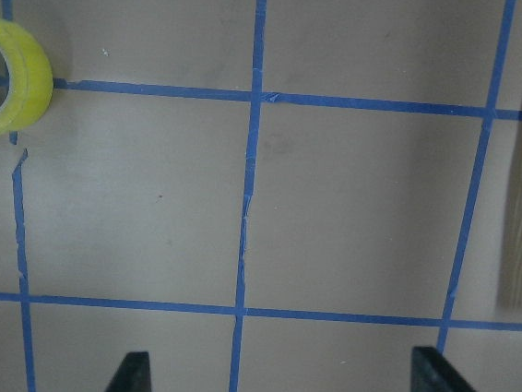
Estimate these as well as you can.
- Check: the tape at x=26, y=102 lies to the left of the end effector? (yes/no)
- Yes.
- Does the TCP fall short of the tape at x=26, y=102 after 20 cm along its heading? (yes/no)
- Yes.
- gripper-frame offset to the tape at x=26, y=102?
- Left by 21.3 cm, up by 12.4 cm, forward by 24.5 cm.
